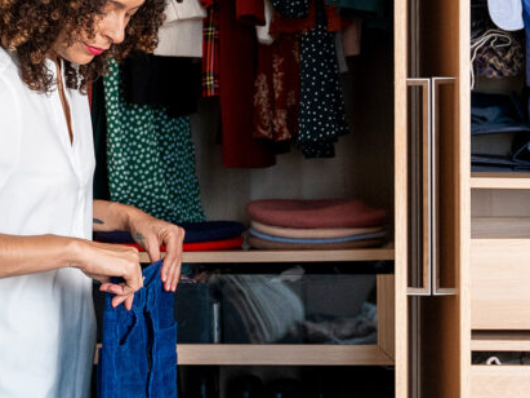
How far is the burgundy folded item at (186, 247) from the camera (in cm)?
233.0
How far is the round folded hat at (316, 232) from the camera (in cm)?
233.6
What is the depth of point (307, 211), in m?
2.369
